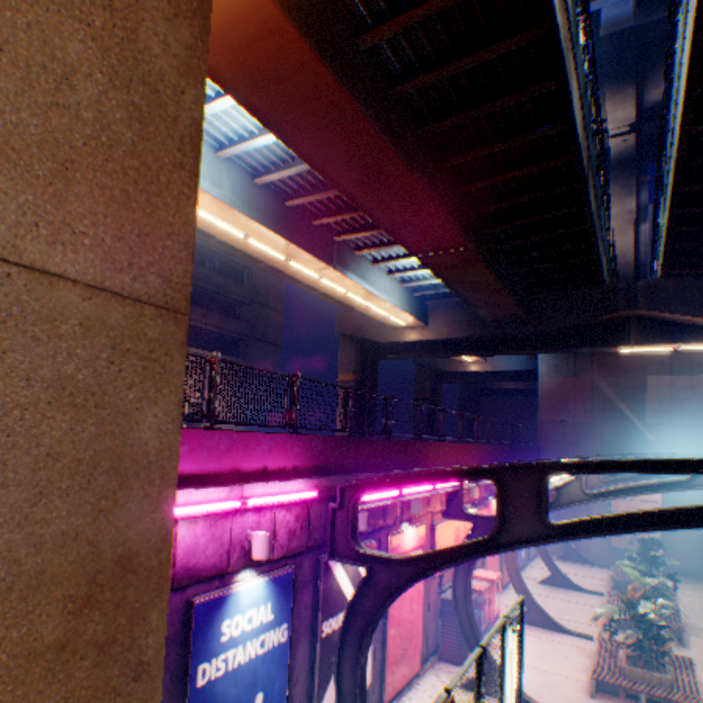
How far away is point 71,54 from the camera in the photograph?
4.28ft

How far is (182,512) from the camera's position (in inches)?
257

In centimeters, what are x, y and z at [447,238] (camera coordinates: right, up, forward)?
(306, 367, 1756)

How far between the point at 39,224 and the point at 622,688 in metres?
19.2

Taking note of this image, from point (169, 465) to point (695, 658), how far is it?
23.6m

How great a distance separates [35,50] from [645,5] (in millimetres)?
36657

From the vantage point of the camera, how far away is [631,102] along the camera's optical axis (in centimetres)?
3503

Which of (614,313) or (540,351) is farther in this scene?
(540,351)

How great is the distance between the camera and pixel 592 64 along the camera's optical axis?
17.4 m

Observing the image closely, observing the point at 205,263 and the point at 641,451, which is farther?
the point at 205,263

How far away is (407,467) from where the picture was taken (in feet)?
48.4

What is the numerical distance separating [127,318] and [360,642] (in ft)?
29.9

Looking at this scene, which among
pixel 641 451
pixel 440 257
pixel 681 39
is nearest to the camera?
pixel 681 39

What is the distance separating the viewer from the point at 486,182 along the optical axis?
16583mm

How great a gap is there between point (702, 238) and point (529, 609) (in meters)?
16.0

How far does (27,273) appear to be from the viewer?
3.78 feet

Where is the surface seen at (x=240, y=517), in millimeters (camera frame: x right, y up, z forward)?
(-1869, -2780, 7995)

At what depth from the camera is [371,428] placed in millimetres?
33626

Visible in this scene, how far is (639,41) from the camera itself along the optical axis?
1208 inches

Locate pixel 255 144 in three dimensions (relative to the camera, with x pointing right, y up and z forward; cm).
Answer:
(-274, 572, 1433)

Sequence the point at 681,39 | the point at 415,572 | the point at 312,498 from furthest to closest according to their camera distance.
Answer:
the point at 681,39 → the point at 312,498 → the point at 415,572

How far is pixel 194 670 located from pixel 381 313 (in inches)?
889

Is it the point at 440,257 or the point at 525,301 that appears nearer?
the point at 440,257
